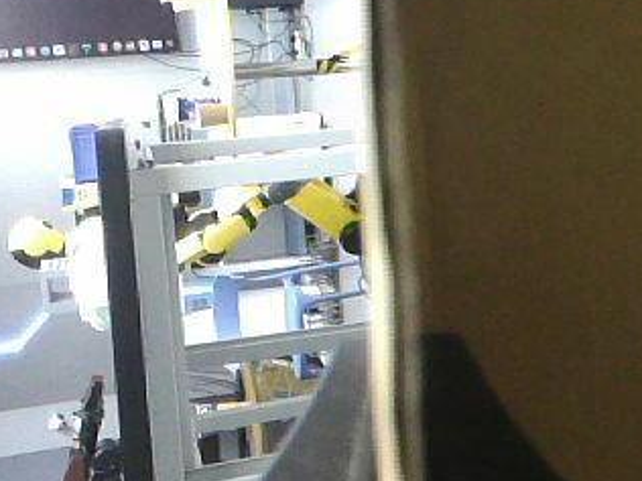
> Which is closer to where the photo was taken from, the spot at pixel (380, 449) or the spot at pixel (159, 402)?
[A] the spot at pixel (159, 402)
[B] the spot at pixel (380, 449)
B
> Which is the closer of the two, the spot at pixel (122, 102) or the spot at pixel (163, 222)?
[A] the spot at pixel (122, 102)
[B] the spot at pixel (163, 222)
B
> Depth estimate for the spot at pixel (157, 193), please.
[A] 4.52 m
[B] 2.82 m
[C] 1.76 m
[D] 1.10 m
C
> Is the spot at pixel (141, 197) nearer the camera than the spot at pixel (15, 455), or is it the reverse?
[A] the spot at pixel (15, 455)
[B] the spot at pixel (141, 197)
B
